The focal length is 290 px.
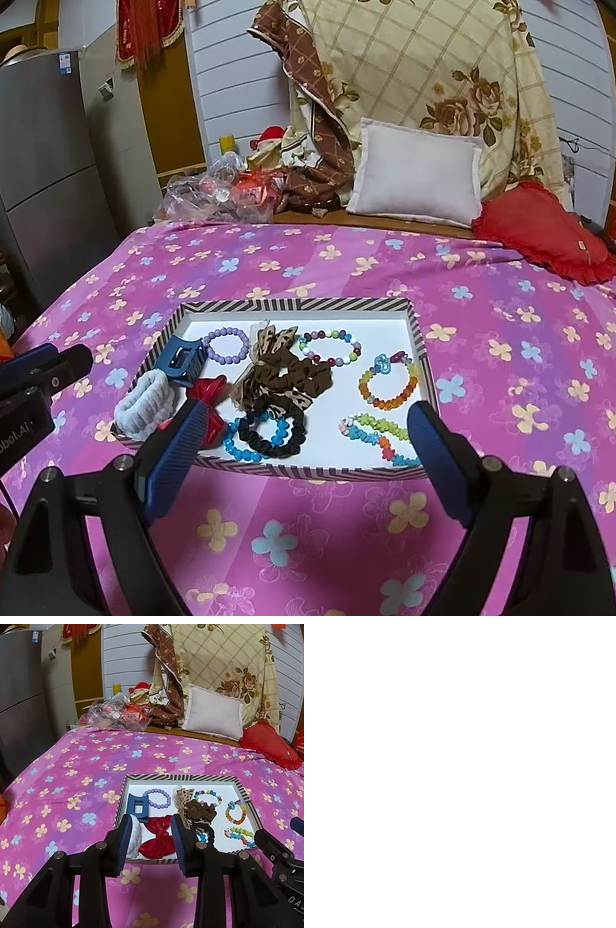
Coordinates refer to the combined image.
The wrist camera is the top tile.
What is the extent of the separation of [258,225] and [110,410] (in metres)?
0.59

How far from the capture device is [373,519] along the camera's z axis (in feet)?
0.63

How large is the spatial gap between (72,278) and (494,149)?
178.8 centimetres

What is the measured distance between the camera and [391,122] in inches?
32.50

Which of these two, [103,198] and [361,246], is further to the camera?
[103,198]

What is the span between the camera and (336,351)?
354mm

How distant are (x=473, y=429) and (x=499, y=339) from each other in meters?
0.16

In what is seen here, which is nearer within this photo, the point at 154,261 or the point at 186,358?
the point at 186,358

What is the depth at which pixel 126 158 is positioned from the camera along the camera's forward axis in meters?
1.28

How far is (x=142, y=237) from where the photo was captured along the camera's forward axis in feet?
2.47

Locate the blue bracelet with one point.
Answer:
[242,447]

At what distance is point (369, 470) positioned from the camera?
0.20m

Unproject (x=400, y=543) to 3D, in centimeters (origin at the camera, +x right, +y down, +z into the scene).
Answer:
(7.7, 19.1, 17.0)

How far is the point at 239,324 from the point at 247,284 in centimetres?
11.6

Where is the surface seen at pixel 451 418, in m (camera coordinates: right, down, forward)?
(0.150, 0.113, 0.260)

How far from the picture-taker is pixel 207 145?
111.7cm

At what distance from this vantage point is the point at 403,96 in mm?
728

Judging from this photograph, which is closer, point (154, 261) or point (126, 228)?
point (154, 261)
